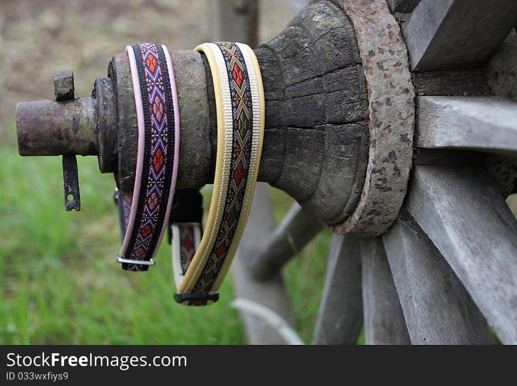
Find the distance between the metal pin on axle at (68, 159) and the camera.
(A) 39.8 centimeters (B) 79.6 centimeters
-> B
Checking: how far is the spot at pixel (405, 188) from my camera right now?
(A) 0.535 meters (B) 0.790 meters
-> B
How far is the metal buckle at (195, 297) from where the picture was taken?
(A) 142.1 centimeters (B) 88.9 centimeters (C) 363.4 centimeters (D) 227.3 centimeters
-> B
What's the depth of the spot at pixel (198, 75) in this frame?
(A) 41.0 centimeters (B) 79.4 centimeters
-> B
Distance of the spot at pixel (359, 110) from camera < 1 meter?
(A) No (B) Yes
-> B
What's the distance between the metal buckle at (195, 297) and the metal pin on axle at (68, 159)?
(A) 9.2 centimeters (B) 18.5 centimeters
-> B
